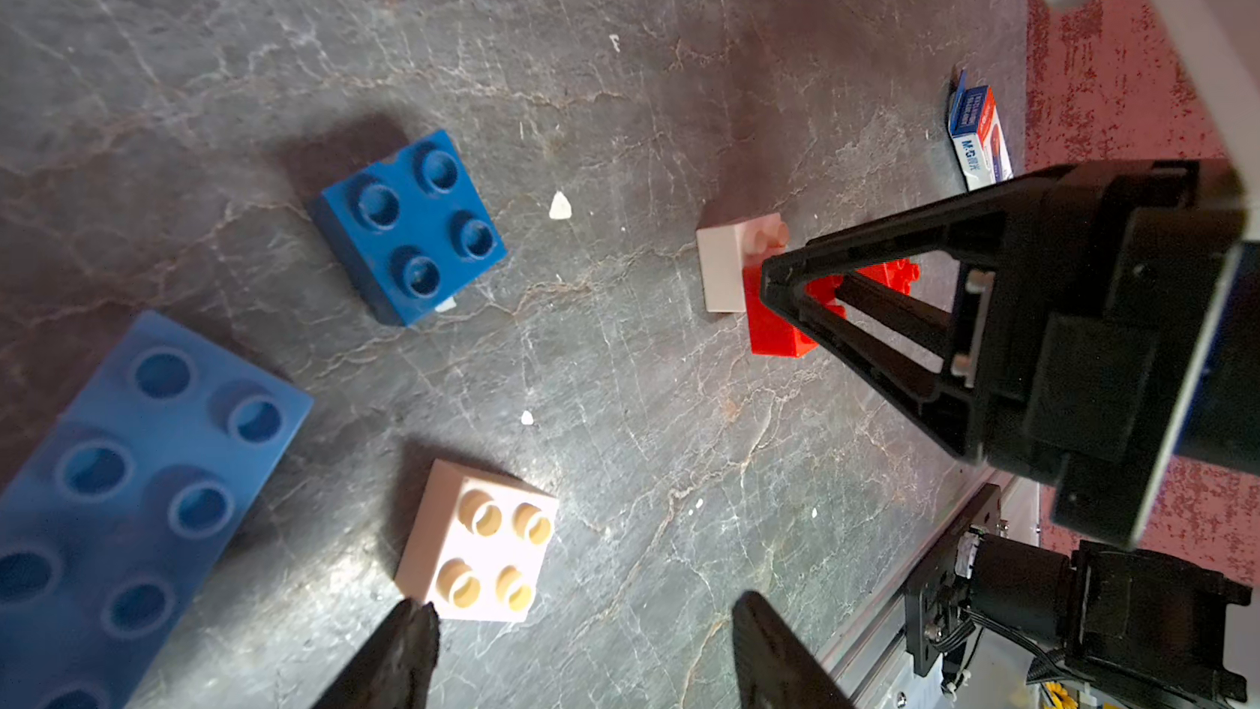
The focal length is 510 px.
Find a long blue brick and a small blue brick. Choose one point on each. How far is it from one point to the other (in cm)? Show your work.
Long blue brick: pixel (74, 534), depth ~ 8.0 cm
Small blue brick: pixel (410, 225), depth ~ 11.3 cm
Offset across the image ~ 6.7 cm
Depth offset = 11.3 - 8.0 = 3.3 cm
Distance = sqrt(offset across the image**2 + depth offset**2) = sqrt(6.7**2 + 3.3**2) = 7.5 cm
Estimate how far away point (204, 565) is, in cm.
9.1
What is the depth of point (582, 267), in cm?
16.9
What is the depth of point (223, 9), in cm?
10.6
